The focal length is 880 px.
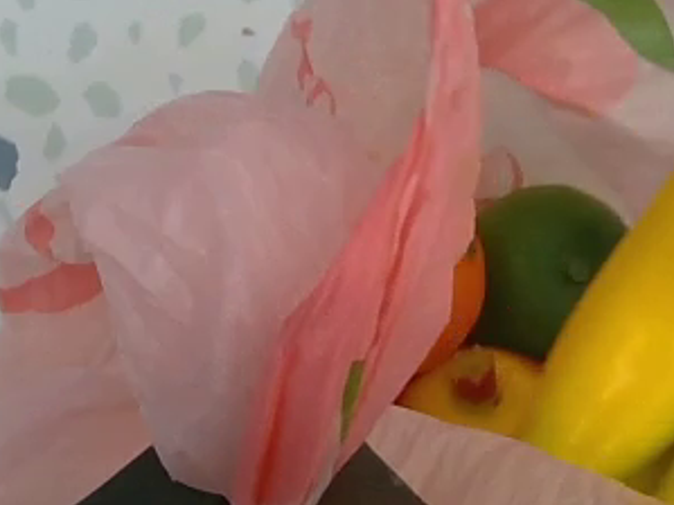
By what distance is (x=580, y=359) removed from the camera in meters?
0.198

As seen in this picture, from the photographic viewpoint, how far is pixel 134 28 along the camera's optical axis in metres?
0.345

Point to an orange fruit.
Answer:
(465, 300)

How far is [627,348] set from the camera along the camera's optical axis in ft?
0.621

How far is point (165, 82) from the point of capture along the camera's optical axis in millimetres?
346

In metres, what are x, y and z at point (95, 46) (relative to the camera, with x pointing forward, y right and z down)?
(0.340, -0.095, -0.081)

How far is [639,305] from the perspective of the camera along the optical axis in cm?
18.7

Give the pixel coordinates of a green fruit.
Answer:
(551, 258)

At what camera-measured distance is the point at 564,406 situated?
201mm

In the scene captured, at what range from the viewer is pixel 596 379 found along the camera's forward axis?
7.67 inches

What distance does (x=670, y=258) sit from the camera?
7.14 inches
